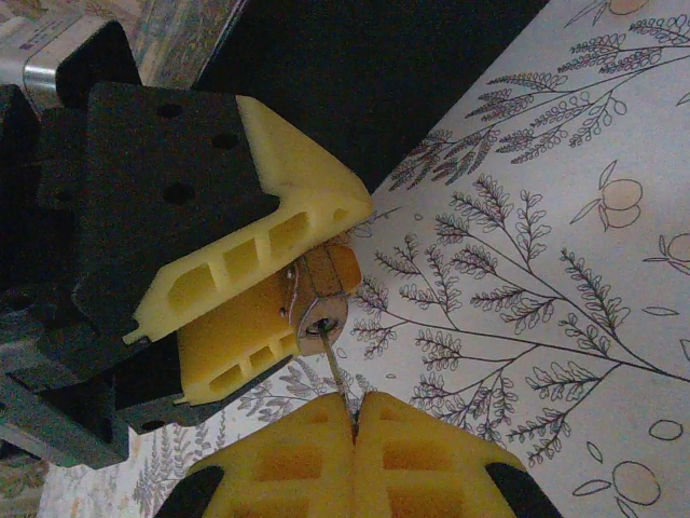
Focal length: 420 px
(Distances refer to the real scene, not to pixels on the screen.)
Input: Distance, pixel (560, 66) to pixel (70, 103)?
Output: 151 mm.
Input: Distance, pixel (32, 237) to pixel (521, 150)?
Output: 133 mm.
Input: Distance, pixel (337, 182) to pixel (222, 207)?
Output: 33 mm.
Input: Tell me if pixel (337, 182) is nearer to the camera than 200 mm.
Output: Yes.
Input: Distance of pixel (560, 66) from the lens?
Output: 132 mm.
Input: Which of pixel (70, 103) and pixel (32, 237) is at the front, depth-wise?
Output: Pixel (32, 237).
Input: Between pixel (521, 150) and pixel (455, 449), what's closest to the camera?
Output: Pixel (455, 449).
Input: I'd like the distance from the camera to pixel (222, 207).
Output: 75 mm.
